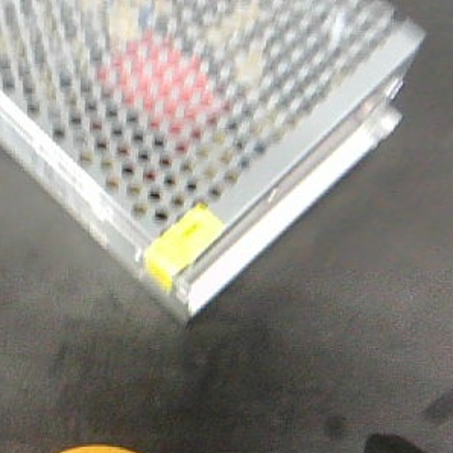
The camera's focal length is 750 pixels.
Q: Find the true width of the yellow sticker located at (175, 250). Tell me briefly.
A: Somewhere near 0.012m.
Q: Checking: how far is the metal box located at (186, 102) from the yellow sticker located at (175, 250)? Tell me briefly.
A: The distance is about 0.044m.
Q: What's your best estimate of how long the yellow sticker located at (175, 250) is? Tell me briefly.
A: That's around 0.024m.
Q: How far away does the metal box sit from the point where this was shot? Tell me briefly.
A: The camera is 0.212m from the metal box.
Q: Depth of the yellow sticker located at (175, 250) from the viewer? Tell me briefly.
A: The camera is 0.199m from the yellow sticker located at (175, 250).
